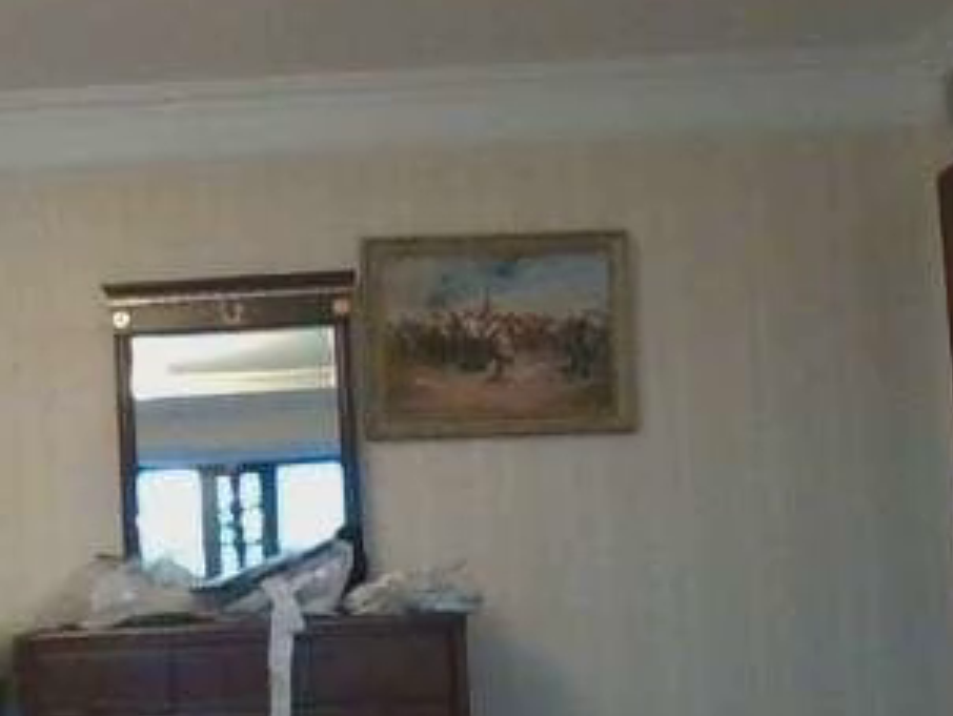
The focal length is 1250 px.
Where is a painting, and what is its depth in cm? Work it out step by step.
Location: (497, 332)
Endpoints: (368, 339), (630, 330)
Size in pixels = √((630 - 368)² + (339 - 330)²) = 262 px
Actual size ≈ 79.3 cm
Depth = focal length · actual size / size in pixels = 1250 · 79.3 / 262 = 378.3 cm
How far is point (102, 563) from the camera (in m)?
3.339
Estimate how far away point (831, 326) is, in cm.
376.6
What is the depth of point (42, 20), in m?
3.309
